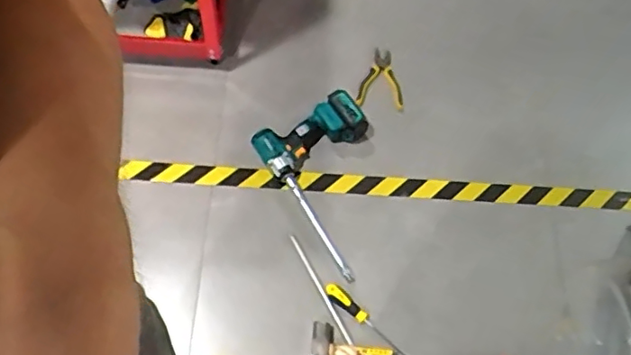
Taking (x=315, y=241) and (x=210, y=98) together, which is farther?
(x=210, y=98)

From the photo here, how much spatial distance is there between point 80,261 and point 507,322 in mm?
1180

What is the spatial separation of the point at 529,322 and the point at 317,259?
45.3 centimetres

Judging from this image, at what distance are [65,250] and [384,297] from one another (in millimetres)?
1178

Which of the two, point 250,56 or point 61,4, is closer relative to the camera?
point 61,4

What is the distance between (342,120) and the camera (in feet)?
4.471

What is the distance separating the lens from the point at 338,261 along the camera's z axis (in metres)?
1.270

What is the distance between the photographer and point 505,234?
1283mm

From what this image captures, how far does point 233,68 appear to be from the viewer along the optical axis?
4.787ft

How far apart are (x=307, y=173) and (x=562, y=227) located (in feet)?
1.845

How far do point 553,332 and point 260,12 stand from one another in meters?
0.980

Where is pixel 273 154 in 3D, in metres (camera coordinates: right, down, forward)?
(-0.095, -0.052, 1.338)

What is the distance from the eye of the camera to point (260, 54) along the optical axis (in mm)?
1502

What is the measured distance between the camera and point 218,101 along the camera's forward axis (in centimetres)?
146.8

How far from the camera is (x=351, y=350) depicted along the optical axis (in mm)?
1178

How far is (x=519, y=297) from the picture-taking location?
1227 millimetres

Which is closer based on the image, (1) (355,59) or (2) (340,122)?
(2) (340,122)

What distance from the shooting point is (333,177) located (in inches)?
53.70

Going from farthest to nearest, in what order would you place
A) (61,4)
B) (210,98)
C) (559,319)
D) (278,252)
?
(210,98) > (278,252) > (559,319) > (61,4)

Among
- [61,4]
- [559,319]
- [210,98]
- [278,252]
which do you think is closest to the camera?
[61,4]

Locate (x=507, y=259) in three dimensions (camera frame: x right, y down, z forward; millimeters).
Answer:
(407, 175, 1261)

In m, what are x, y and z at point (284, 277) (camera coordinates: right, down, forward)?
(-0.067, 0.216, 1.274)

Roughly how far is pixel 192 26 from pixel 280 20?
218 mm
